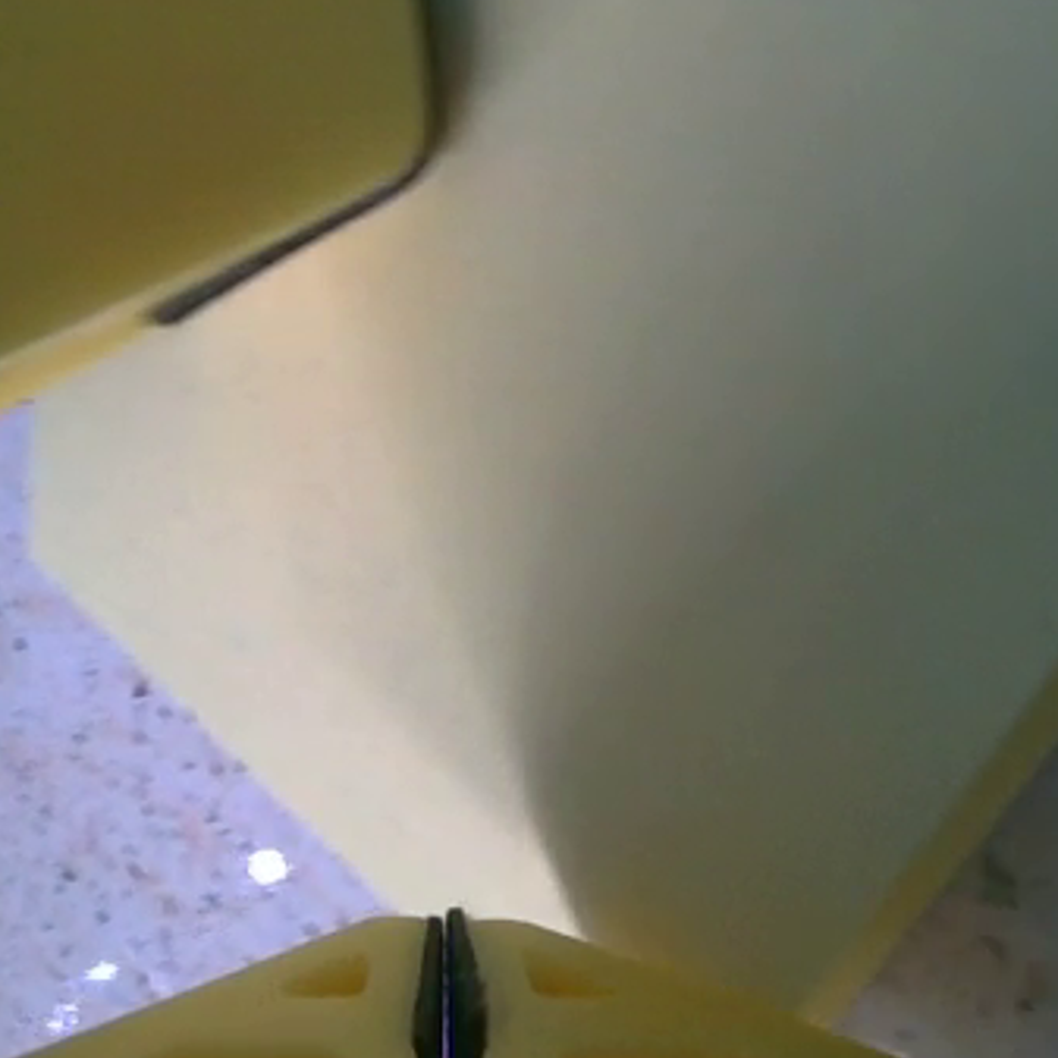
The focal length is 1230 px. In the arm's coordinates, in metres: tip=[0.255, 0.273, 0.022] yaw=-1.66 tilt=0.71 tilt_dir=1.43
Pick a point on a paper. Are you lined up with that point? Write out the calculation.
Paper: at (833, 447)
Spot straight below the gripper: (560, 878)
Offset right in the picture: about 0.019 m
Offset up in the picture: about 0.044 m
Picture right, in the arm's axes = (cos(yaw), sin(yaw)) = (cos(-1.66), sin(-1.66)) = (-0.089, -0.996)
Picture up, in the arm's axes = (-sin(yaw), cos(yaw)) = (0.996, -0.089)
Move = offset right * picture right + offset up * picture up = 0.019 * (-0.089, -0.996) + 0.044 * (0.996, -0.089) = (0.042, -0.023) m
Goal = tip + move = (0.255, 0.273) + (0.042, -0.023) = (0.297, 0.250) m
Distance to move = sqrt(0.042^2 + (-0.023)^2) = 0.048 m
Lined up (within 0.02 m)? 0.048 >= 0.02, so no
